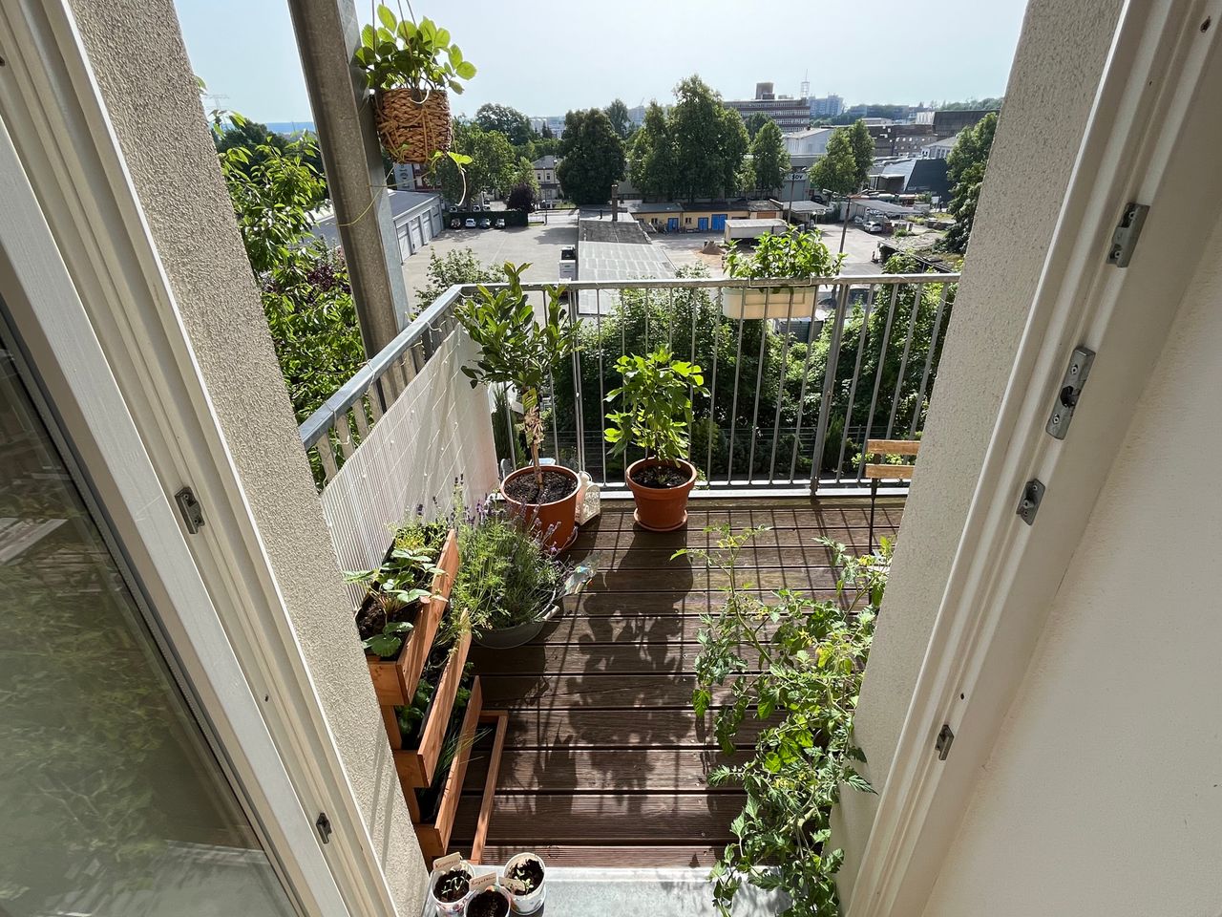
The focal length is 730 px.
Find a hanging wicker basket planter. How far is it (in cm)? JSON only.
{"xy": [412, 123], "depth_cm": 194.5}
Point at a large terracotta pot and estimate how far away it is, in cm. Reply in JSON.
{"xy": [548, 511], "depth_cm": 244.0}
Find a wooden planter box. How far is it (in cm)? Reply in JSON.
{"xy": [417, 642], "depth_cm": 160.1}
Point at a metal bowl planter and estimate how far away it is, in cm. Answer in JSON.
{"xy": [520, 629], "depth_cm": 217.7}
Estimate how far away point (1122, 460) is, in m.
0.877
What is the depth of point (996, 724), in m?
1.064
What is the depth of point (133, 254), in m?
0.819
